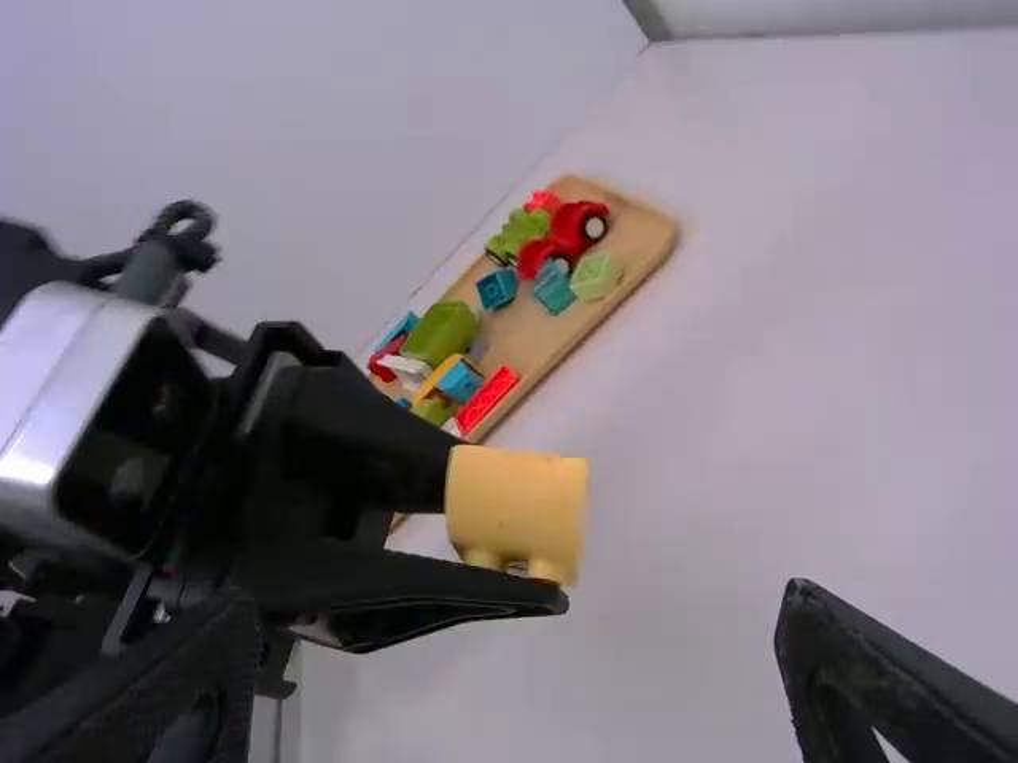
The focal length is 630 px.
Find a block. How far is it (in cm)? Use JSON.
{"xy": [598, 271], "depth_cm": 49.1}
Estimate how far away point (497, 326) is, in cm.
60.6
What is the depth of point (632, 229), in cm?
53.2
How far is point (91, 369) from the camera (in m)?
0.11
